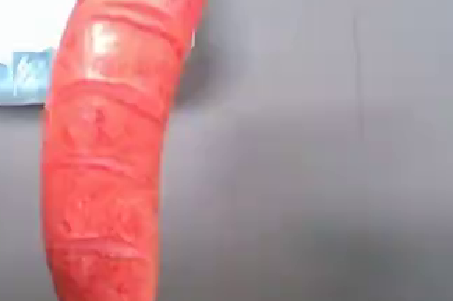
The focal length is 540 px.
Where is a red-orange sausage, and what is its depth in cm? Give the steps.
Pixel: (126, 41)
Endpoints: (45, 117), (163, 137)
Span in the image = sqrt((163 - 45)^2 + (137 - 117)^2) = 120 px
Real span ≈ 2.8 cm
Depth = focal length * real span / span in the image = 540 * 2.8 / 120 = 12.6 cm
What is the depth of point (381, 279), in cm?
29.2
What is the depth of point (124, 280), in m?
0.13
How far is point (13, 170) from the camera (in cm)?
29.9
